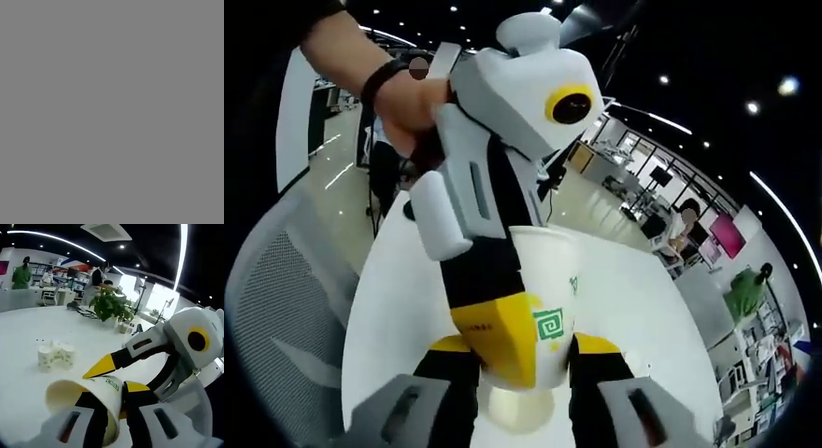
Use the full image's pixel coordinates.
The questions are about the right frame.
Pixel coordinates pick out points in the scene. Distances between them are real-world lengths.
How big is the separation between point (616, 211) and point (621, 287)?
11.810 ft

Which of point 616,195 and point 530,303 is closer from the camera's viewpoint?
point 530,303

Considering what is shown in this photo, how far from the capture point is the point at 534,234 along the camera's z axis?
0.291ft

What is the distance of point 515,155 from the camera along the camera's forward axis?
0.388ft

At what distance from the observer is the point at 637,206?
4.031m

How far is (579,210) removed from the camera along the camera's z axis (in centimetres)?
271.4

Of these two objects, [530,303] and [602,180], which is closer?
[530,303]

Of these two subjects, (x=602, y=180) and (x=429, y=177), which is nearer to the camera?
(x=429, y=177)

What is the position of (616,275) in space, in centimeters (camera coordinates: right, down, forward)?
(29.4, 11.4, 56.6)

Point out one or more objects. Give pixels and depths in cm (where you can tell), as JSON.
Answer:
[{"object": "grey mesh chair", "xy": [289, 299]}, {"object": "cup", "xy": [542, 308], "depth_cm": 8.2}]

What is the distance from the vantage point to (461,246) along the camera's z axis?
0.224 feet

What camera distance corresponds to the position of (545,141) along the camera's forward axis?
108 mm

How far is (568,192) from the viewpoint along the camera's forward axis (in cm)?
308.6

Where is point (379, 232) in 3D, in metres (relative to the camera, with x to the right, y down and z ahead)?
(-0.277, -0.013, 0.301)

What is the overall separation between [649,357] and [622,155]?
5006 mm

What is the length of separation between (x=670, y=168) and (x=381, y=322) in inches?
229.32

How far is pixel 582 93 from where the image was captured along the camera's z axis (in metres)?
0.075
